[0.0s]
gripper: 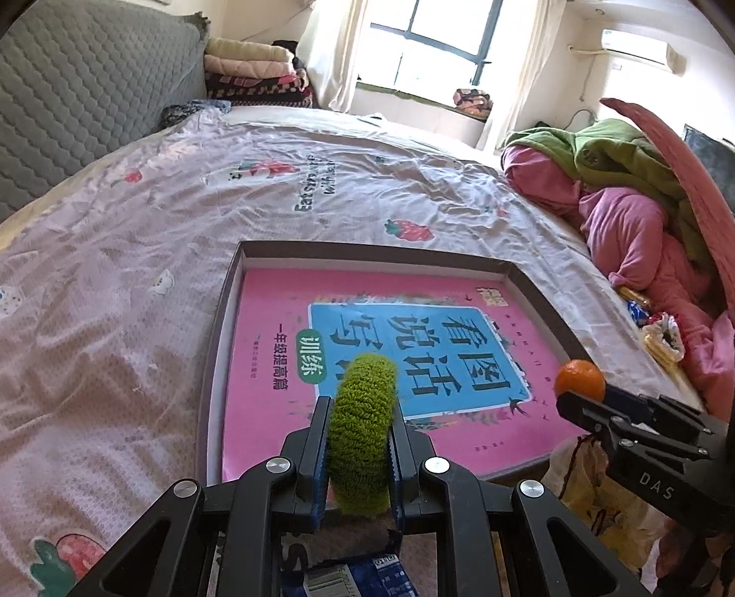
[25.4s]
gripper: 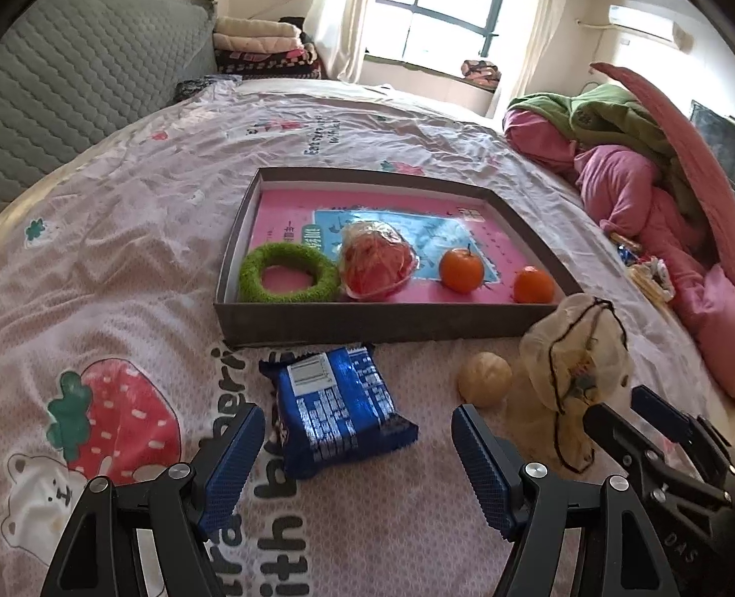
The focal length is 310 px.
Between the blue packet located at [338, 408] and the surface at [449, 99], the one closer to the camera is the blue packet located at [338, 408].
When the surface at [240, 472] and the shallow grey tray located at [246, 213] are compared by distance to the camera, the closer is the surface at [240, 472].
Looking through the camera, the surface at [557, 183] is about 69.9 cm away.
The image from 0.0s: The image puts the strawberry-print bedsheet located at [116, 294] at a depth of 20.0 cm.
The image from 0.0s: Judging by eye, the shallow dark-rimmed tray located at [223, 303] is 20.2 cm from the camera.
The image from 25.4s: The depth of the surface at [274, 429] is 14.1 cm.
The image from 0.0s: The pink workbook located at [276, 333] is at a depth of 22.3 cm.
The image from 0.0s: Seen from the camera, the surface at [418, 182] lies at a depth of 57.8 cm.
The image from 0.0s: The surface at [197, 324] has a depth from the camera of 20.9 cm.
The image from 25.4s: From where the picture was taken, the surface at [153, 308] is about 18.6 cm away.
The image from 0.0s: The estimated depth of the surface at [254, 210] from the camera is 36.2 cm.
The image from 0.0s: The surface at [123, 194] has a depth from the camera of 33.5 cm.
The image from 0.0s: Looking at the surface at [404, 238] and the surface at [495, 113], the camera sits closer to the surface at [404, 238].
